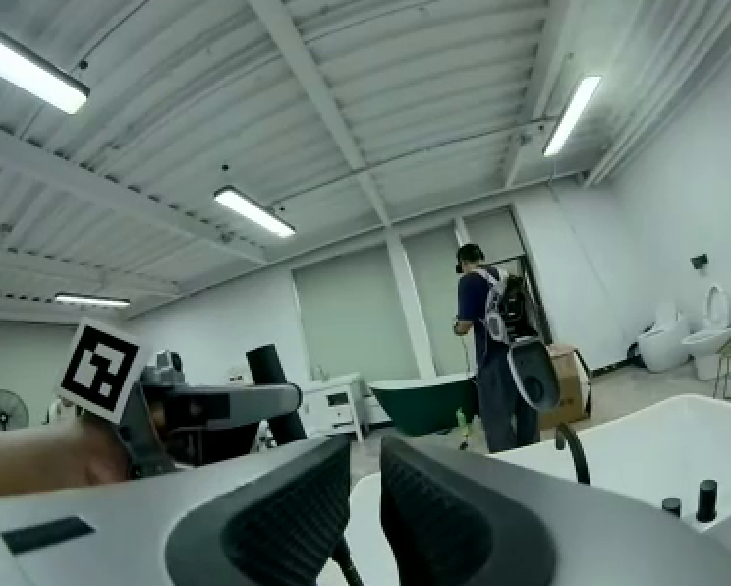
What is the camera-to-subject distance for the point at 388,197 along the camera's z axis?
12.040 feet

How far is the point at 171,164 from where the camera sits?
210.0 centimetres

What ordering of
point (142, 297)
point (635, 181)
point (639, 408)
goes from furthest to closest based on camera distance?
1. point (142, 297)
2. point (635, 181)
3. point (639, 408)

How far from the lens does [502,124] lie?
102.27 inches

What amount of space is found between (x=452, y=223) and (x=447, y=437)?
9.079 feet

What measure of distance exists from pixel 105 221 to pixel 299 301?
8.854 ft

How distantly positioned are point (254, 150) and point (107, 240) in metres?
2.16

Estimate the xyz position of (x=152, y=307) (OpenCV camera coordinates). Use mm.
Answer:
(-3903, 254, 4801)

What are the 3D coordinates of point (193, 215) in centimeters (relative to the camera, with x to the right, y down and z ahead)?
(-184.3, -83.6, 290.3)

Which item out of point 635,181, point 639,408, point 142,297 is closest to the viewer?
point 639,408

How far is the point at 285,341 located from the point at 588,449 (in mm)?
3863

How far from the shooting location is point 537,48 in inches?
65.12

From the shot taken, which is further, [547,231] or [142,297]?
[142,297]

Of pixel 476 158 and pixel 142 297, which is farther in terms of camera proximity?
pixel 142 297

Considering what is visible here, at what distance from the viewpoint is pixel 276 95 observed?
1.79 meters

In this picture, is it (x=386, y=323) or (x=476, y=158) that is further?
(x=386, y=323)

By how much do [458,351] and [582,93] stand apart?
10.210 ft

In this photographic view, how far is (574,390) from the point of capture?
2170 millimetres

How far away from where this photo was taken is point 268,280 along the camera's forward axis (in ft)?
14.42

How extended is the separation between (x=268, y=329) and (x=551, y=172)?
452.7 centimetres

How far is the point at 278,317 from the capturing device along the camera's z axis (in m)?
4.28

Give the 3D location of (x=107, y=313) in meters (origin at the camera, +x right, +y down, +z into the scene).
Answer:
(-4.611, 0.346, 4.364)

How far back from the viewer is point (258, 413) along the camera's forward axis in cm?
22.5
